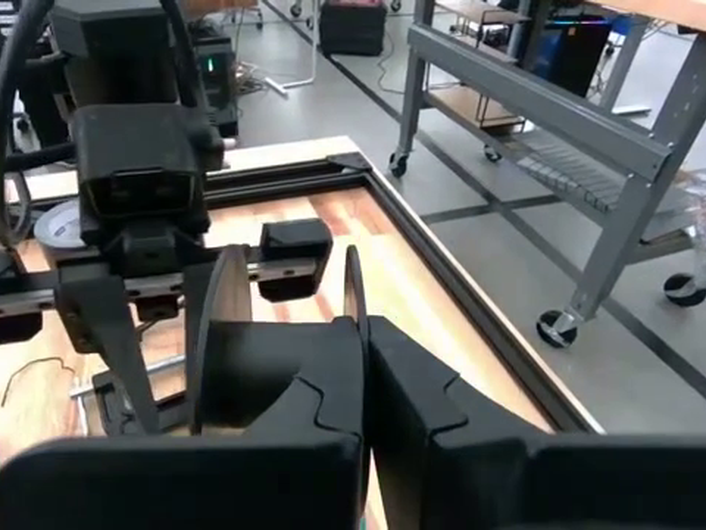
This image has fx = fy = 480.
point (567,43) depth value (m): 2.970
point (640,167) vs point (499,240) closest: point (640,167)
distance from camera to point (377,330) (m): 0.094
nearest pick (point (572,234), point (119,225)): point (119,225)
point (664,150) z distance from camera (m): 1.135
